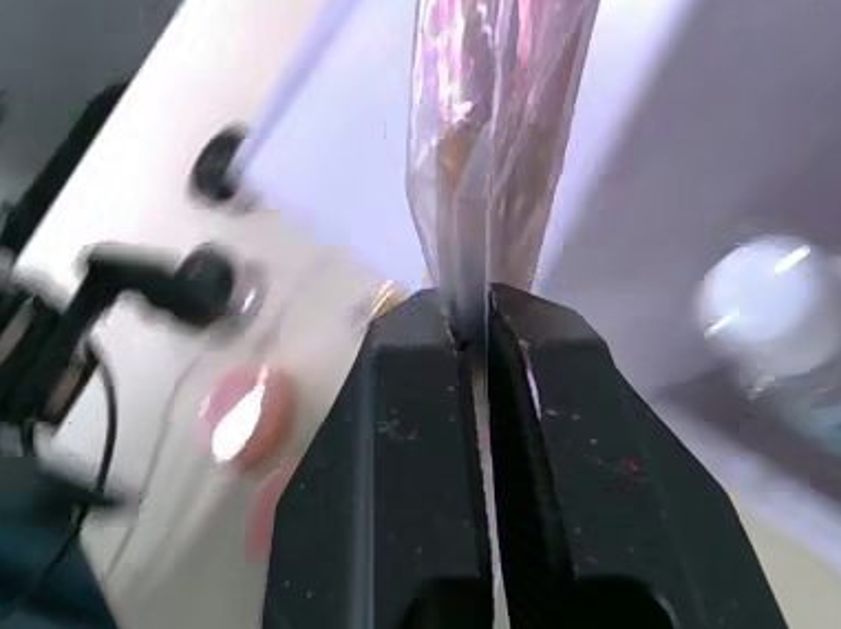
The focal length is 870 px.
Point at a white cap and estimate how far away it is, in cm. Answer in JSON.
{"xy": [767, 301], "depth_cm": 16.9}
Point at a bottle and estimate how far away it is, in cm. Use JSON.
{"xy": [811, 360], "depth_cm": 17.3}
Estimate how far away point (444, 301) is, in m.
0.09
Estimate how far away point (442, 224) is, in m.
0.09
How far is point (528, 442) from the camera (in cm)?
6.8
